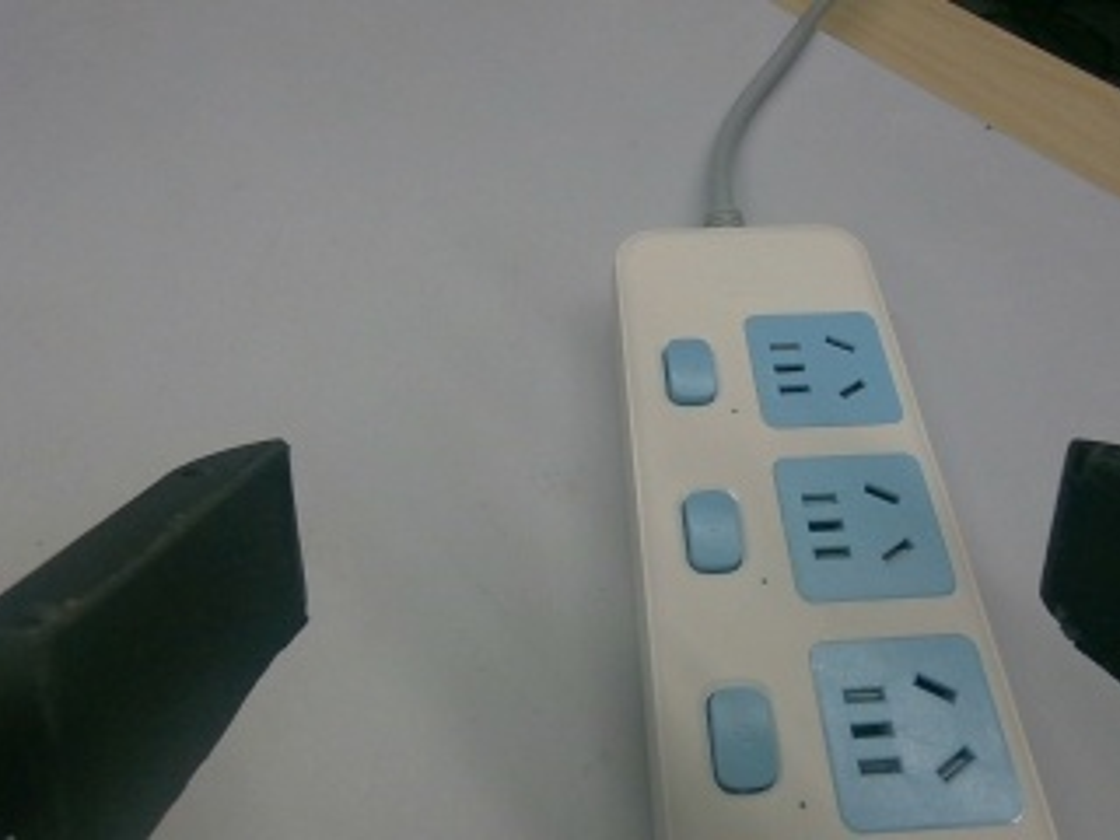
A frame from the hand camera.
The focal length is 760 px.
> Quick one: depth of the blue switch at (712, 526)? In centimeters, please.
Approx. 16.3 centimeters.
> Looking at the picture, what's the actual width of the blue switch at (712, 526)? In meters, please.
Approx. 0.012 meters.
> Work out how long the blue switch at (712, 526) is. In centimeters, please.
Approx. 1.8 centimeters.
